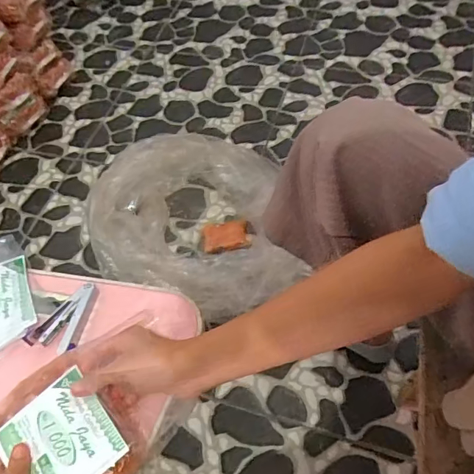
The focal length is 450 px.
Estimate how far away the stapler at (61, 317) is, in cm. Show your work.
Endpoints: (29, 345), (96, 287)
Physical size: about 10.0 cm
Apparent size = sqrt((96 - 29)^2 + (345 - 287)^2) = 89 px
Distance = focal length * physical size / apparent size = 450 * 10.0 / 89 = 50.6 cm
